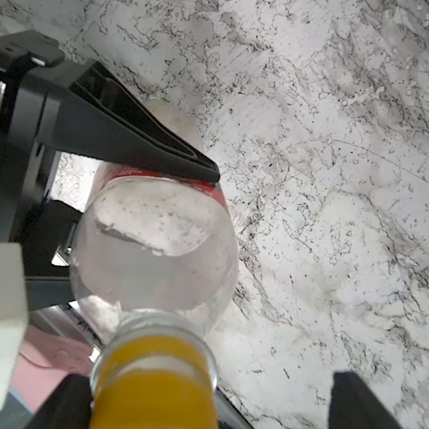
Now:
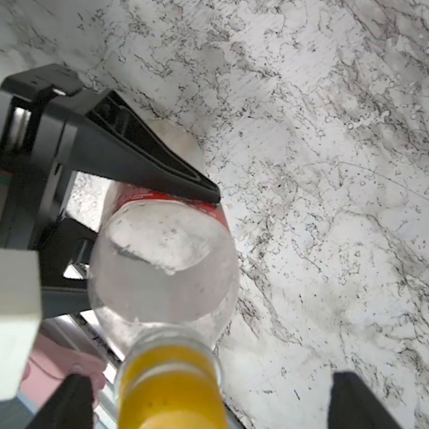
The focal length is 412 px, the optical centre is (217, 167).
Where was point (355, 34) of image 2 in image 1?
[351, 5]
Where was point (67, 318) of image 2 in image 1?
[54, 308]
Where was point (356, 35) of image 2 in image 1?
[352, 6]
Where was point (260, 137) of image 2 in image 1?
[251, 114]
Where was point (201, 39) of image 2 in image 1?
[188, 9]
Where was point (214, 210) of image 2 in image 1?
[212, 189]
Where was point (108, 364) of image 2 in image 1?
[93, 349]
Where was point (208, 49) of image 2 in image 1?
[196, 19]
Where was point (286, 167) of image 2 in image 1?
[278, 145]
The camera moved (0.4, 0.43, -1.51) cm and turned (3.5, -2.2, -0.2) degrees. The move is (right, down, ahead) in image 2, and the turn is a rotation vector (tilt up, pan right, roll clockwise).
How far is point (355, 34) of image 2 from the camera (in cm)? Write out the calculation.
Same point in image 1: (351, 5)
Lens distortion: small, but non-square pixels can throw off triangulation
Depth ≈ 33.3 cm
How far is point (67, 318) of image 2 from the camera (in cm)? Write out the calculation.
Same point in image 1: (54, 308)
Lens distortion: small, but non-square pixels can throw off triangulation
Depth ≈ 34.7 cm
